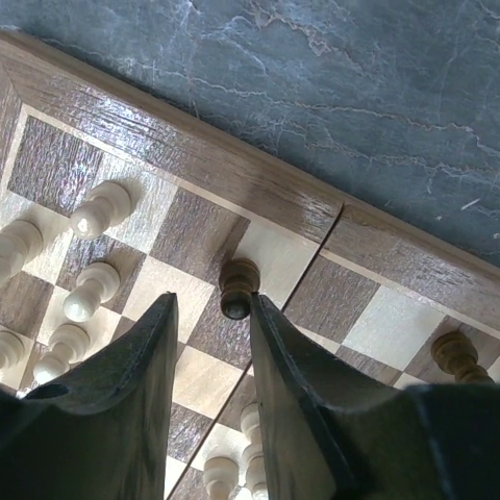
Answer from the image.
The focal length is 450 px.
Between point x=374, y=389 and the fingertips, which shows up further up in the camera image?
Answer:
The fingertips.
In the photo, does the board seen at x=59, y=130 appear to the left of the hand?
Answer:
Yes.
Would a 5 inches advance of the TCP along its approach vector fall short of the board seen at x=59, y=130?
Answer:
No.
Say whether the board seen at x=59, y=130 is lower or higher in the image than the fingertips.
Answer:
Higher.
